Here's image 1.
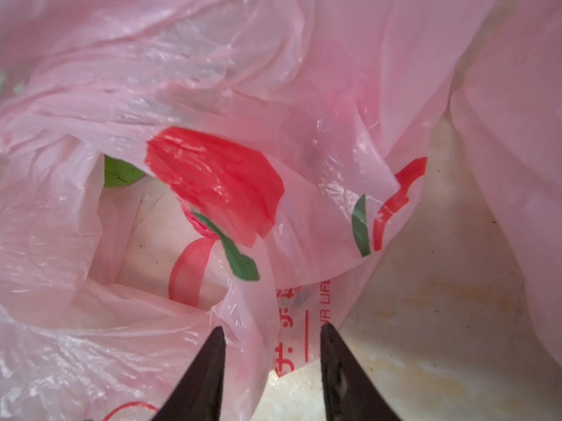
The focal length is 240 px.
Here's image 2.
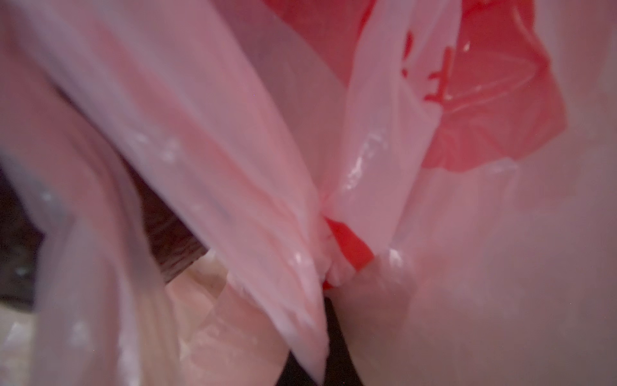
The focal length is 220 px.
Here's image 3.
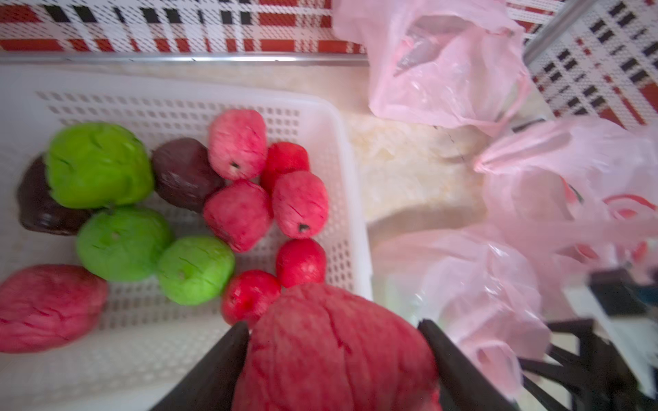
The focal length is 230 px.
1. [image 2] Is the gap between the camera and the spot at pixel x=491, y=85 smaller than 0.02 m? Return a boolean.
false
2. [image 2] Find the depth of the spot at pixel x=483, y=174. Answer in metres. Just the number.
0.065
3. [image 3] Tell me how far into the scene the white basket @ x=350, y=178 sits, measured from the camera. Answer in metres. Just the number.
0.253
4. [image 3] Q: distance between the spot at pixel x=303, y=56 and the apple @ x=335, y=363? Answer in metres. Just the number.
0.496
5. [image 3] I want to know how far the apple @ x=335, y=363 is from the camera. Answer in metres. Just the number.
0.066
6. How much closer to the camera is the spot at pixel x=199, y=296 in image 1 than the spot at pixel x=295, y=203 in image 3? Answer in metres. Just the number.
0.069
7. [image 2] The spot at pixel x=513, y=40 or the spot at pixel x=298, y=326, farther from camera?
spot at pixel x=298, y=326
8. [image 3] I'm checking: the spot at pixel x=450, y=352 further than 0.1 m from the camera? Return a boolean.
false
